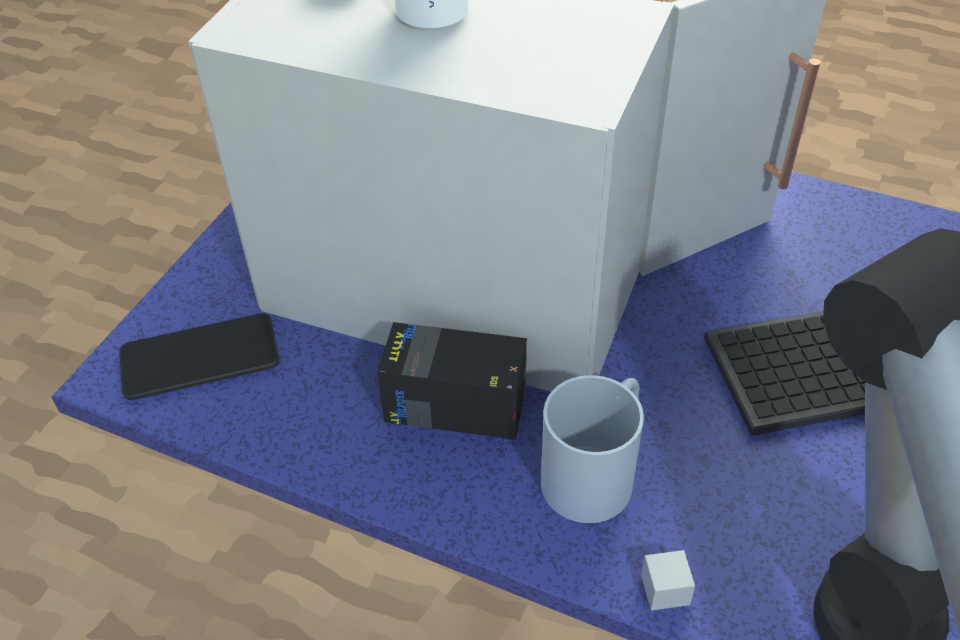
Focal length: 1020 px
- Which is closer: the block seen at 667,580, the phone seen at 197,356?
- the block
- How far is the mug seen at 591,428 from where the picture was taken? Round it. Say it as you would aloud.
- ninety-six centimetres
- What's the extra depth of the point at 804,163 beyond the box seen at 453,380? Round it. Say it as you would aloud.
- one hundred sixty-two centimetres
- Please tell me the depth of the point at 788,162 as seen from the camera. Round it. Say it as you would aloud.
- one hundred seven centimetres
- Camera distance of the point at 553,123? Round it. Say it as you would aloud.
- seventy-nine centimetres
